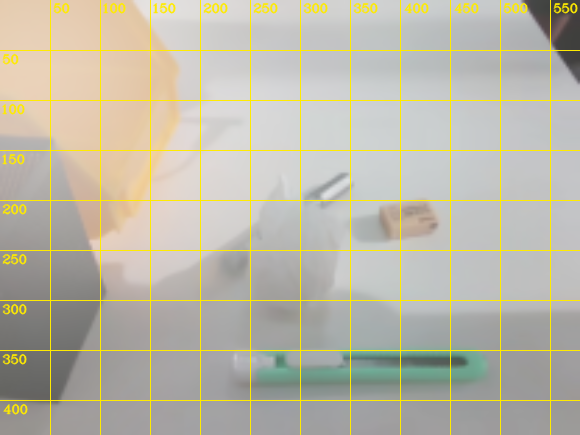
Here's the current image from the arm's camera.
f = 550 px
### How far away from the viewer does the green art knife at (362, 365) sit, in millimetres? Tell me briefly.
About 281 millimeters from the camera.

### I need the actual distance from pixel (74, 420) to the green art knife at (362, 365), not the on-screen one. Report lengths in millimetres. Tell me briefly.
I get 143 millimeters.

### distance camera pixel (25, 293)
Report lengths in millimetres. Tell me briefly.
I'd say 233 millimeters.

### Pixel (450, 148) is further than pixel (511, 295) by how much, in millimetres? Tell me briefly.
About 96 millimeters further away.

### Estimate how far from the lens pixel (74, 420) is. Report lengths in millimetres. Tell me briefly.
Approximately 267 millimeters.

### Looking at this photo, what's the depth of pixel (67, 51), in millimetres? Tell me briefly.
Roughly 373 millimeters.

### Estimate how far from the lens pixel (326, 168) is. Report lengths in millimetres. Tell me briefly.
It's about 401 millimeters away.

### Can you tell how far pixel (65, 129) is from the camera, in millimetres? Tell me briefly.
Depth: 391 millimeters.

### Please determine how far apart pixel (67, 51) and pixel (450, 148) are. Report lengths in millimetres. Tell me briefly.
Best guess: 280 millimeters.

